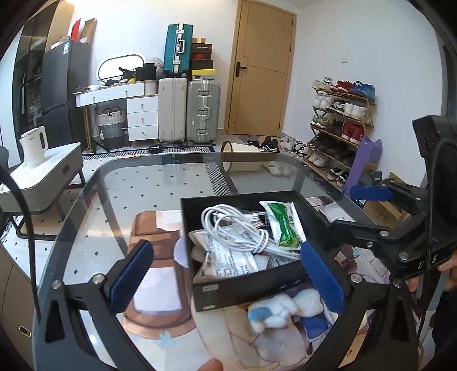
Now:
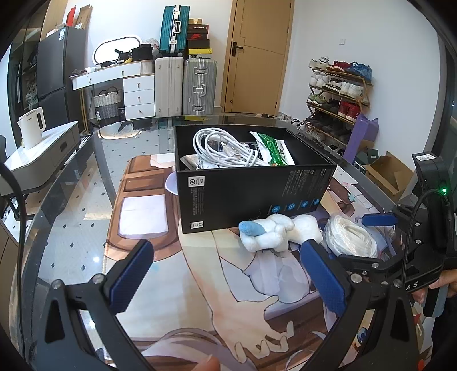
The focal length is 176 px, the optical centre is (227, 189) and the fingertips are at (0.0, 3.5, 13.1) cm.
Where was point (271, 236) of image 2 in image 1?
[277, 320]
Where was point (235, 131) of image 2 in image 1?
[244, 200]
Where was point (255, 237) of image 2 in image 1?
[262, 320]
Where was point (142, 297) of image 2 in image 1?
[161, 367]
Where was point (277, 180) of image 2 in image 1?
[284, 271]
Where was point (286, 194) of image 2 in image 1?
[292, 277]
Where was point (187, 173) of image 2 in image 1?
[202, 284]
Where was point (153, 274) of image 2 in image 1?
[170, 347]
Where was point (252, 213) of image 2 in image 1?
[260, 292]
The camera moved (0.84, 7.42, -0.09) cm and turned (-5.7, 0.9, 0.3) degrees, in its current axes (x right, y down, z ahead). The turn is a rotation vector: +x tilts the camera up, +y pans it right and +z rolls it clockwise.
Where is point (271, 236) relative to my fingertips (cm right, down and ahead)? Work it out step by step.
In image 1: (277, 320)
Lens distortion: too large to triangulate
Depth ≈ 14.6 cm
Right of the camera ≈ 3.8 cm
Down from the camera ≈ 4.1 cm
From the fingertips = (right, down, depth) − fingertips = (3.8, 4.1, 14.6) − (0.0, 3.5, 13.1) = (3.8, 0.6, 1.5) cm
Is that point where the fingertips would close? maybe
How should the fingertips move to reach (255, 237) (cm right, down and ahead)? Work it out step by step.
In image 1: (262, 320)
Lens distortion: too large to triangulate
Depth ≈ 15.2 cm
Right of the camera = (x − centre x) × depth ÷ focal length = (255 − 227) × 15.2 ÷ 176 = 2.4 cm
Down from the camera = (y − centre y) × depth ÷ focal length = (237 − 189) × 15.2 ÷ 176 = 4.1 cm
From the fingertips = (right, down, depth) − fingertips = (2.4, 4.1, 15.2) − (0.0, 3.5, 13.1) = (2.4, 0.6, 2.1) cm
Is that point where the fingertips would close? no
